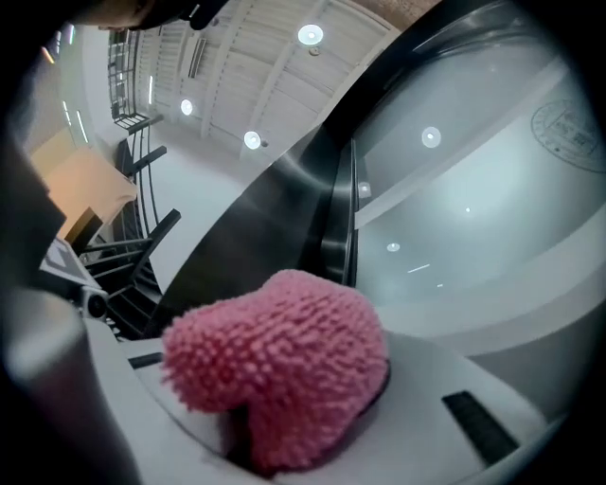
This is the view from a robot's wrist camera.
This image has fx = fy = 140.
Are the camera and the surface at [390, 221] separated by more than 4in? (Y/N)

Y

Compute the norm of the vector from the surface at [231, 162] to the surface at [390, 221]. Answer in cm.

Approximately 559.2cm

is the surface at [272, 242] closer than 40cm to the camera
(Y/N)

Y

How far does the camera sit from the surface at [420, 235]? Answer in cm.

Approximately 14.0cm

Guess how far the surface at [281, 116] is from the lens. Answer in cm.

Approximately 337.5cm

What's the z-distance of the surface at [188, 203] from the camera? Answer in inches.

Approximately 123.7in

